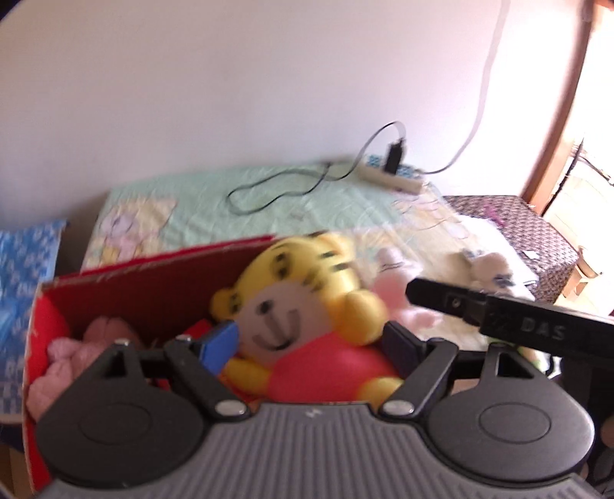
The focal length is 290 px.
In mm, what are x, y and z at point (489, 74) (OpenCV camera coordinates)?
(543, -567, 638)

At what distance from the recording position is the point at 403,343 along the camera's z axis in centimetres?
11.2

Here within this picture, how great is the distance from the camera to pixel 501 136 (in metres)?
0.85

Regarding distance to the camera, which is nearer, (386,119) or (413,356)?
(413,356)

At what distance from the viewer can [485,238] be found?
0.77m

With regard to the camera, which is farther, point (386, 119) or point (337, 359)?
point (386, 119)

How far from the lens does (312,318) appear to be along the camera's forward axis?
0.20 metres

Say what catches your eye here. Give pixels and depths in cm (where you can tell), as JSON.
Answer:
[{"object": "red cardboard box", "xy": [134, 292], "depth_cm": 21.6}, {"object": "pink plush", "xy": [77, 353]}, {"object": "yellow tiger plush", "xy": [292, 307], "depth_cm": 20.4}, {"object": "white plush", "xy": [491, 269], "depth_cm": 40.4}]

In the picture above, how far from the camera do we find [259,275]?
22.3 centimetres

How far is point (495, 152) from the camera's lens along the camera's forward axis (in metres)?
0.90

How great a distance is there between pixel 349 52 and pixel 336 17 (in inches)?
3.46

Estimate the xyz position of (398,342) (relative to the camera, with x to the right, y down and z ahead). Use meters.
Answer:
(0.036, 0.038, 0.118)

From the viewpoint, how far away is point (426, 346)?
98 mm

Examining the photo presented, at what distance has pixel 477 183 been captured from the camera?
98.1 centimetres

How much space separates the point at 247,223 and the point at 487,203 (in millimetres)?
978

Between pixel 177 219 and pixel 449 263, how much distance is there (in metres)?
0.49

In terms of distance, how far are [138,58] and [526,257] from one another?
1.18 metres

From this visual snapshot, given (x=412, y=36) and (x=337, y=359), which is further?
(x=412, y=36)
